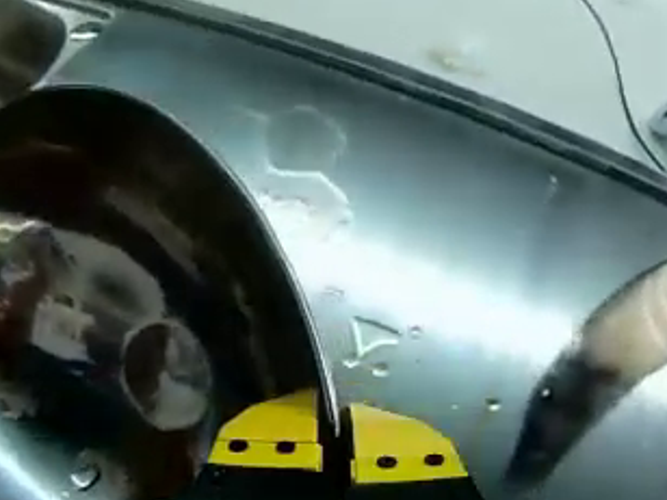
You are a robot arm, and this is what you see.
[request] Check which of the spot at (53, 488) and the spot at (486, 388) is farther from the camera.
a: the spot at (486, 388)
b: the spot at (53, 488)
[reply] a
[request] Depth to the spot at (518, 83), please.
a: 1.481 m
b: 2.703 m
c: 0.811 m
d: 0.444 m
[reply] d
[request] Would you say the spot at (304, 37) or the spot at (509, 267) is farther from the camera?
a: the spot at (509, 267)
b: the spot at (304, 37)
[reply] b
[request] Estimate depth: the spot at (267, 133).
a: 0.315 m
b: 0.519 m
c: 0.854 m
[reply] a
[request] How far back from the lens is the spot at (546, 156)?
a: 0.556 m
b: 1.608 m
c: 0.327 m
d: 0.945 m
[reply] c
